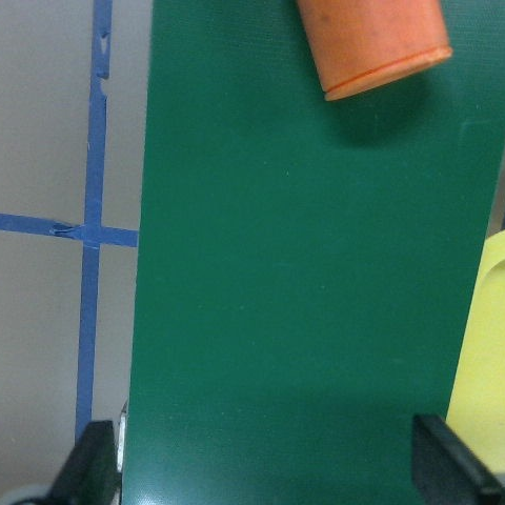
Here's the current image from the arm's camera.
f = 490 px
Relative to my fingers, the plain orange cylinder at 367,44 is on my right.
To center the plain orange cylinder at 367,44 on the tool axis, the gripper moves 1.4 in to the right and 5.0 in up.
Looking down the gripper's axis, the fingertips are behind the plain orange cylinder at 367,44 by 0.5 in.
